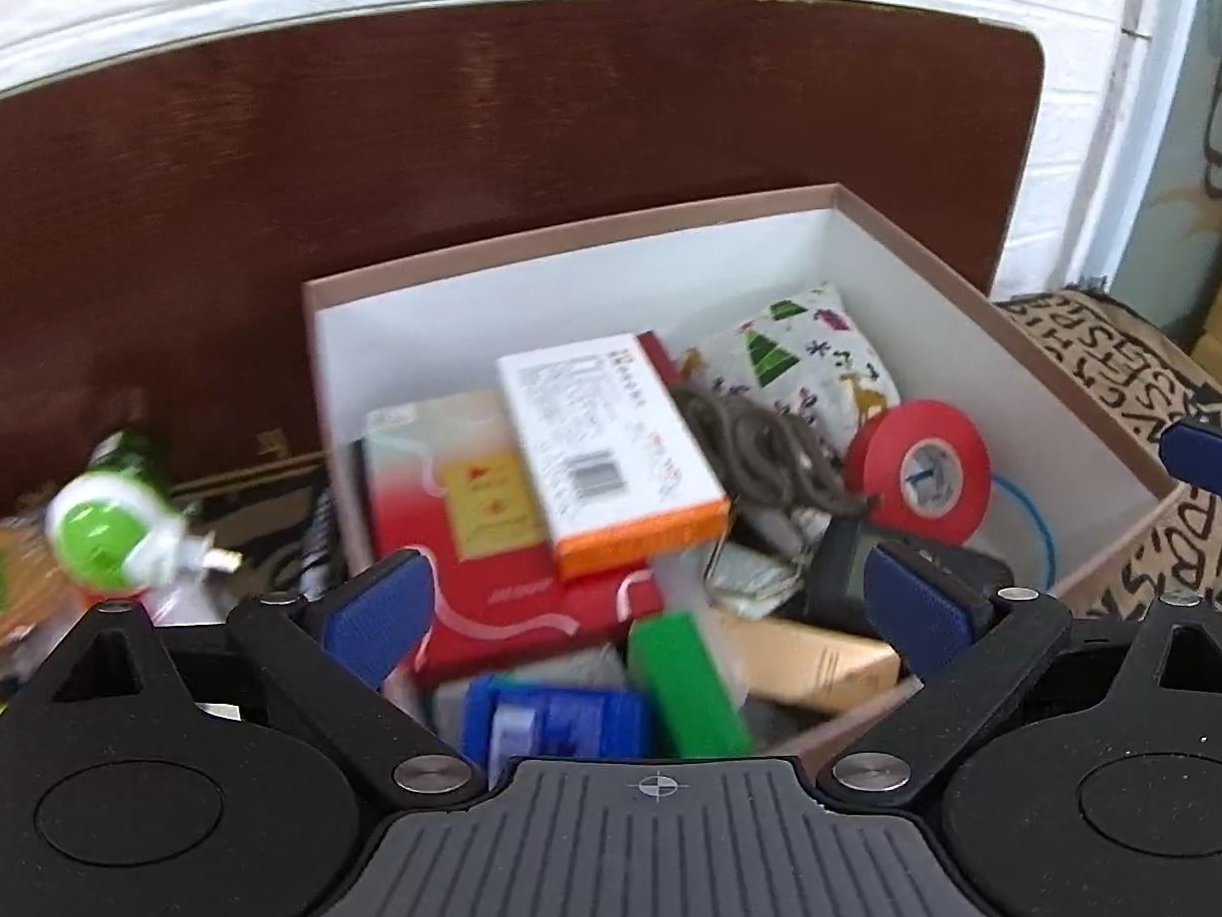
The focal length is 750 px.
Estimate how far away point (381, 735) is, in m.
0.06
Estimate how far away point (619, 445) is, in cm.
30.4
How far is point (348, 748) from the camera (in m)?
0.06
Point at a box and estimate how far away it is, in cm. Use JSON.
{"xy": [1003, 336], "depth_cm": 34.1}
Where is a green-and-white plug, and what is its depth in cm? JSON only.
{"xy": [106, 533], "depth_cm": 25.9}
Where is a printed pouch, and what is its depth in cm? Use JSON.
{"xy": [808, 348], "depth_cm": 37.6}
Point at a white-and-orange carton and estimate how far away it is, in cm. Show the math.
Position in the image: (612, 451)
Opposite edges: (529, 474), (686, 423)
Apparent span = √((686 − 529)² + (474 − 423)²) = 165 px
Actual span ≈ 7.0 cm
Depth = focal length × actual span / apparent span = 750 × 7.0 / 165 = 31.8 cm
